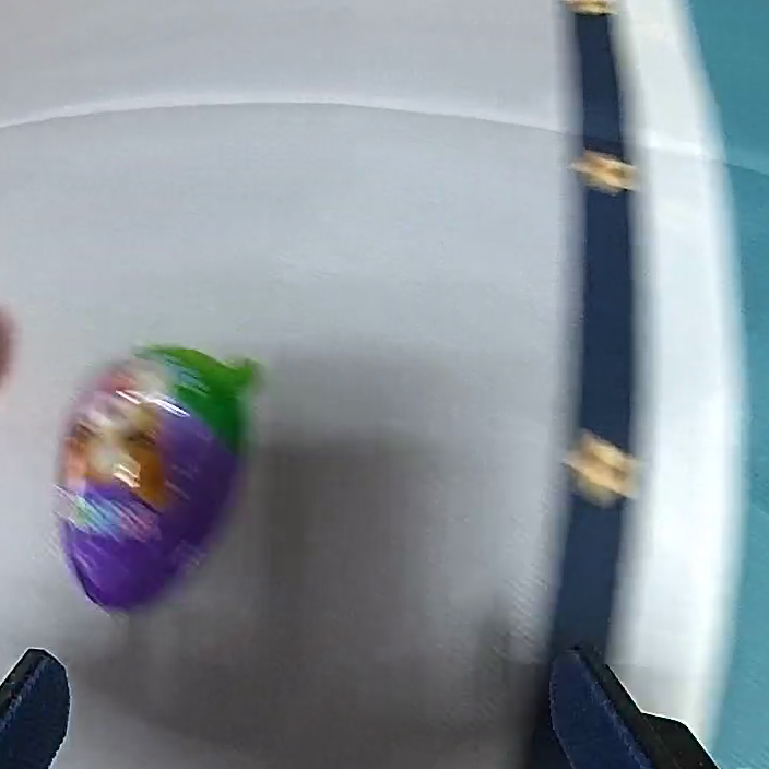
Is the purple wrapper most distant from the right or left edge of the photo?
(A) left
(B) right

(B) right

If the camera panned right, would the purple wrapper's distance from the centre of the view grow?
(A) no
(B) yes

(B) yes

